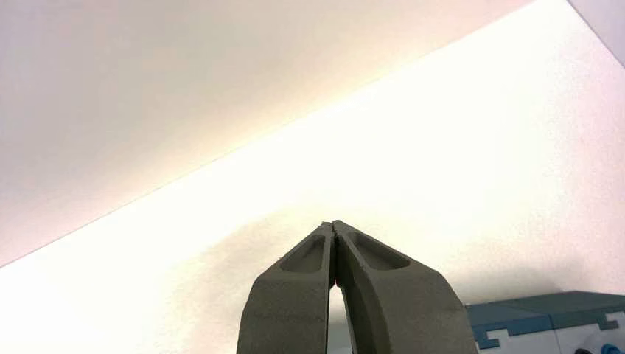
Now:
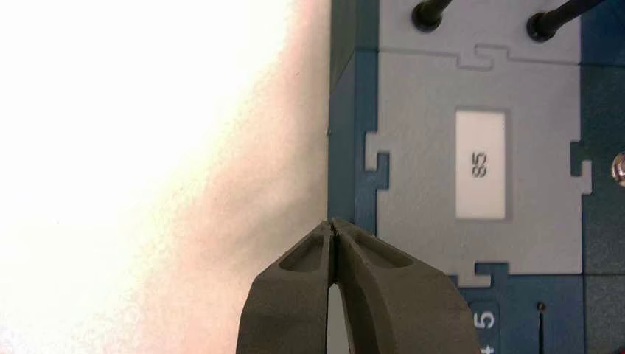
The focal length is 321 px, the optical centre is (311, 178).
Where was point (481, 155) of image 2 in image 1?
out of view
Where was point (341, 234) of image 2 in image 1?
on the gripper
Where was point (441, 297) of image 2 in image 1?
on the gripper
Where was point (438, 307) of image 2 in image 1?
on the gripper
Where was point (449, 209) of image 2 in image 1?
out of view
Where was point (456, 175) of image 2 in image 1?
out of view
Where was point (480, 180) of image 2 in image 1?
out of view
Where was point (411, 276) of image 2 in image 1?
on the gripper
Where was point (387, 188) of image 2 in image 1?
out of view
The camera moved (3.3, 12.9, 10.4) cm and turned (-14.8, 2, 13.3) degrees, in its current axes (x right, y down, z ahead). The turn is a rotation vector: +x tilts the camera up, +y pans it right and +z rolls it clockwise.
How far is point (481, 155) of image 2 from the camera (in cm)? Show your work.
Same point in image 1: out of view, so can't triangulate
Estimated depth ≈ 14.7 cm
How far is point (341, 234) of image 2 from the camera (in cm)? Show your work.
Same point in image 1: it moves with the camera, so can't triangulate
Estimated depth ≈ 11.8 cm
